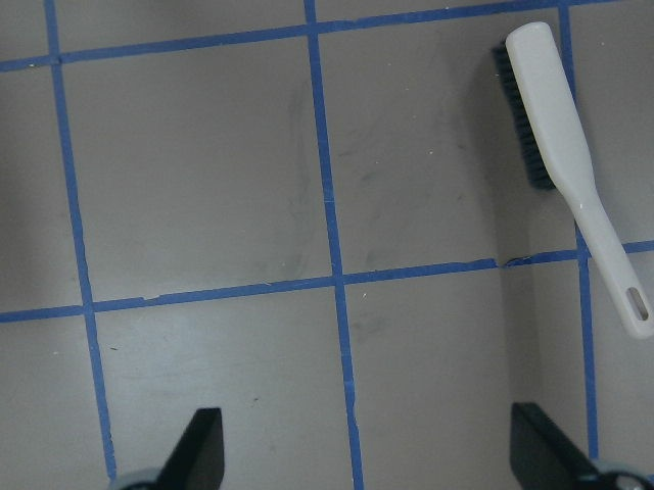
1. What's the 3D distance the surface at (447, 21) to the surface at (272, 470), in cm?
Approximately 46.8 cm.
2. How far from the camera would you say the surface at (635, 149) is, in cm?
It's about 45.1 cm away.
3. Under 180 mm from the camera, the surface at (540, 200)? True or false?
False.
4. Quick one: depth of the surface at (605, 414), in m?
Depth: 0.471 m.
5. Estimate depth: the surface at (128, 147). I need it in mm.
I'd estimate 448 mm.
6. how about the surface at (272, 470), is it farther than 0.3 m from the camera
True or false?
True.
